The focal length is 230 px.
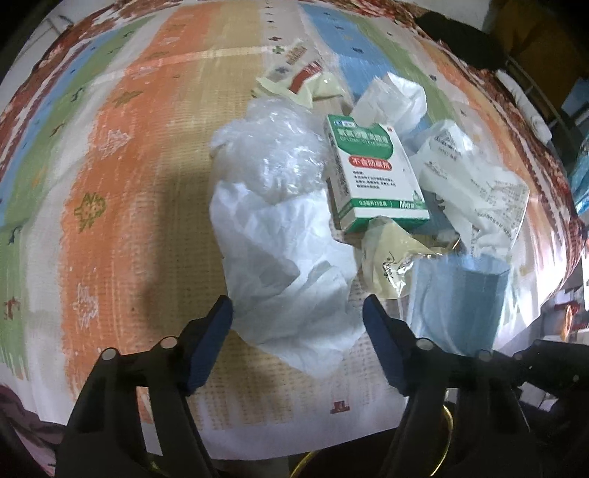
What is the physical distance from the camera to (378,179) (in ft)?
0.498

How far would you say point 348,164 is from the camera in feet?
0.493

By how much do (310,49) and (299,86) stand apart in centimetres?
5.2

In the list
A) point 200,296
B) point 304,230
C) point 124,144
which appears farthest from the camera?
point 124,144

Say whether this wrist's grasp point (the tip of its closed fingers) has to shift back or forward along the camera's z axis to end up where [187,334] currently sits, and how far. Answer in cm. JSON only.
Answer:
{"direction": "back", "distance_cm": 5.5}

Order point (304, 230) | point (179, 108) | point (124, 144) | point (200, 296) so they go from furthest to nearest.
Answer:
1. point (179, 108)
2. point (124, 144)
3. point (200, 296)
4. point (304, 230)

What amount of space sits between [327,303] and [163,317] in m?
0.106

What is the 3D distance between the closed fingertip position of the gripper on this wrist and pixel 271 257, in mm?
38

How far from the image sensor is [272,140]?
11.1cm

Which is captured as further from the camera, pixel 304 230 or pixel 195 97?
pixel 195 97

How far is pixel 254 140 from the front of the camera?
0.108 m

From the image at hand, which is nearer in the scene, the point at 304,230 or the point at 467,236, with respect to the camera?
the point at 304,230

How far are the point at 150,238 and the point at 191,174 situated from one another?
59mm

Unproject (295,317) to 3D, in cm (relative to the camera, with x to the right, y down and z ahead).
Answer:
(-0.1, 3.9, 11.7)

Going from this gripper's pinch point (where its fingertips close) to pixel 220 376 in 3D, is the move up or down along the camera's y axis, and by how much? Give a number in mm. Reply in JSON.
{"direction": "down", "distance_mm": 51}

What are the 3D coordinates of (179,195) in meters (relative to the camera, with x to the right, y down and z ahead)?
(-0.089, -0.037, 0.152)

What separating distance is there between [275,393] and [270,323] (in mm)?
56

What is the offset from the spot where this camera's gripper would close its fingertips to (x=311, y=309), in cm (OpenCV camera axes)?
(0.7, 0.1, -1.2)

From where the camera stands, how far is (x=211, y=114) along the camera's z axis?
0.591ft

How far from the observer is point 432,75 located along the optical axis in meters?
0.318

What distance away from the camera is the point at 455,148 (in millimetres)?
156

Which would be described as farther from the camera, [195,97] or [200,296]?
[195,97]

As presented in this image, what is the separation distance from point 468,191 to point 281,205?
6.46 inches

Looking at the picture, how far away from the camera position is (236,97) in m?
0.192

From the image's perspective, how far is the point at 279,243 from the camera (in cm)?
10.8

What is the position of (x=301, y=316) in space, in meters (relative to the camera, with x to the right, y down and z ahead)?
(0.002, 0.040, 0.118)

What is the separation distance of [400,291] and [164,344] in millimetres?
136
